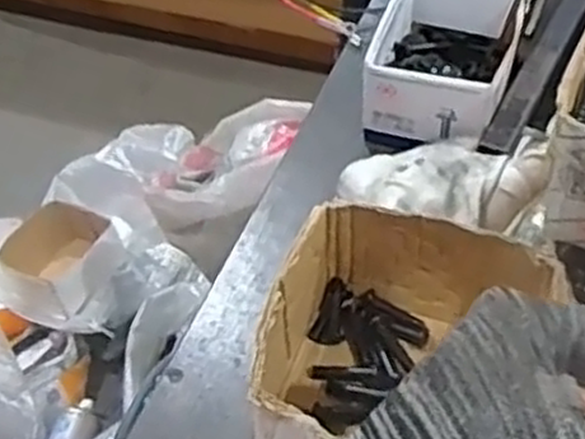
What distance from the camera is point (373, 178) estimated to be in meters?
0.554

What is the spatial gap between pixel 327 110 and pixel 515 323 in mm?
334

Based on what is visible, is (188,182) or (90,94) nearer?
(188,182)

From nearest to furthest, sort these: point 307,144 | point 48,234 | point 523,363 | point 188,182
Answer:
point 523,363 < point 307,144 < point 188,182 < point 48,234

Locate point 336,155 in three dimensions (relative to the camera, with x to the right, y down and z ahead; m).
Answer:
(0.030, -0.044, 0.612)

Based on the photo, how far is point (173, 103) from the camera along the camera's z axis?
1.847 meters

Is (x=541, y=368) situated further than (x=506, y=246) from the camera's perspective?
No

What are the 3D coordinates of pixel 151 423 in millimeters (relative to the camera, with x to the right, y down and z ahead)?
(-78, 112, 485)

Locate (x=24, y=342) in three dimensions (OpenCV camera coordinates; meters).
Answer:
(-0.373, 0.172, 1.219)

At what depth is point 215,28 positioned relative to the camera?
1.706 meters

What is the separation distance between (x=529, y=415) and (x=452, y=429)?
26mm

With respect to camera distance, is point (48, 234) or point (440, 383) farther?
point (48, 234)

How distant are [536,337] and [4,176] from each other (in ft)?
4.643

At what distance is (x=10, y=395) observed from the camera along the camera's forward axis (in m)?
1.117

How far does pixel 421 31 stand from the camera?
0.666 metres

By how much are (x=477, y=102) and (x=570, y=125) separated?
6.76 inches

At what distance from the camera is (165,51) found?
1.789 meters

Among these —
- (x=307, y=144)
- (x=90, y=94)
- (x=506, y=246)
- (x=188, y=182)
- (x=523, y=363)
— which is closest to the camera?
(x=523, y=363)

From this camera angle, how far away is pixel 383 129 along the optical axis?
60.7 cm

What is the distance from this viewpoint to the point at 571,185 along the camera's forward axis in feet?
1.362

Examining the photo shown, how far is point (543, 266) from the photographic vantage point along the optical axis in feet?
1.492

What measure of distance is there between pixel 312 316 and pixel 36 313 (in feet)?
2.541

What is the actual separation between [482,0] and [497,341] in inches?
15.13
